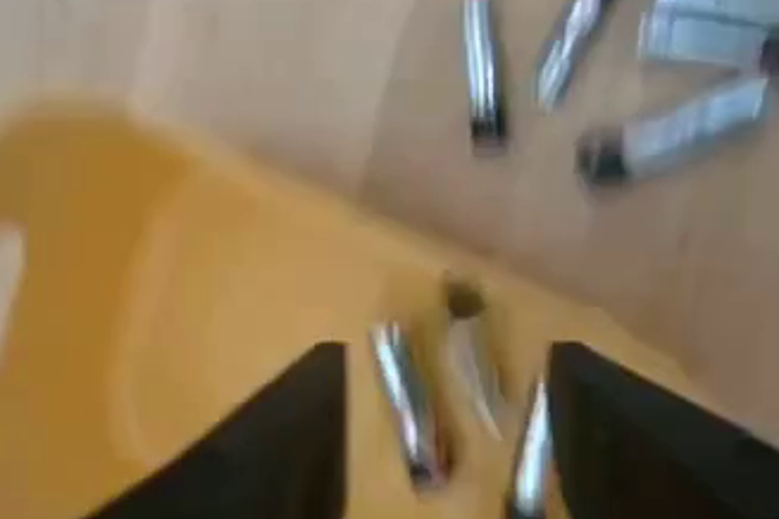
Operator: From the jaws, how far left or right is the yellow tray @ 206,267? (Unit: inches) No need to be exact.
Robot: 3in left
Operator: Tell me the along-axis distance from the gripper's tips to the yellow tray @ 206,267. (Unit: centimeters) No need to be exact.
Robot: 15cm
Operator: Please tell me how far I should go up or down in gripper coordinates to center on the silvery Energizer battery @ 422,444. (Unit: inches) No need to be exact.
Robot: 3in down
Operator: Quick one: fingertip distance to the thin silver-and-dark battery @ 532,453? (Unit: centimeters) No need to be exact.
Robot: 13cm
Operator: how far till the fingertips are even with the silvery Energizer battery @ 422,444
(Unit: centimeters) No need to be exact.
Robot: 11cm
